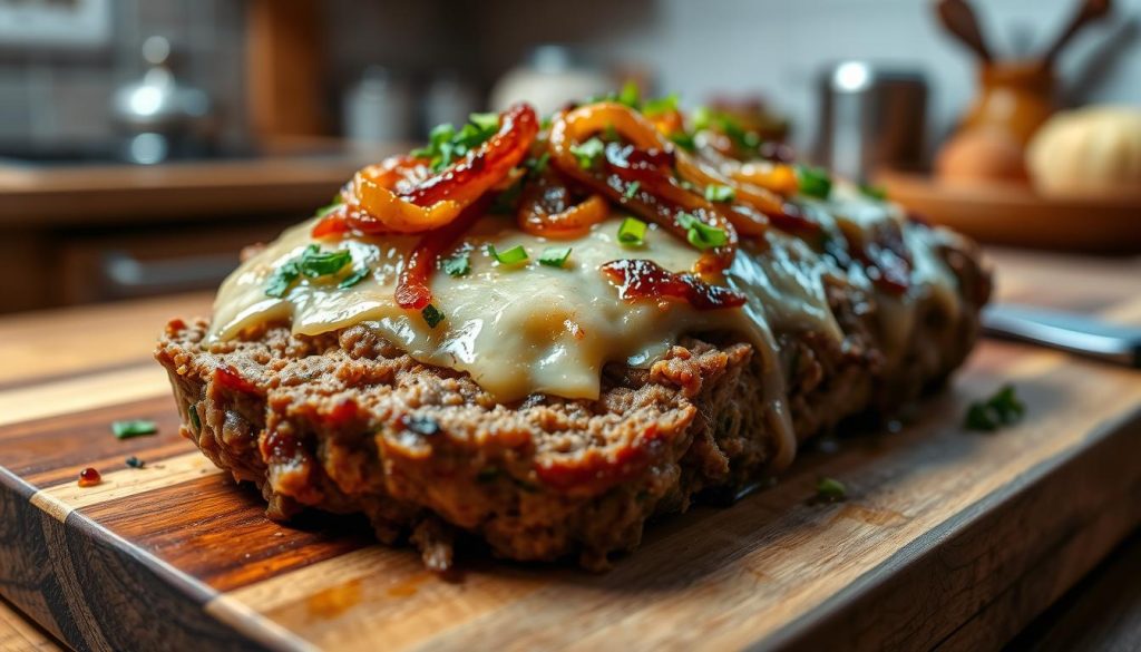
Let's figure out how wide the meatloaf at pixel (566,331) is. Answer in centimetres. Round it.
10

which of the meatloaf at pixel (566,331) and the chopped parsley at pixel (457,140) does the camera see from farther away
chopped parsley

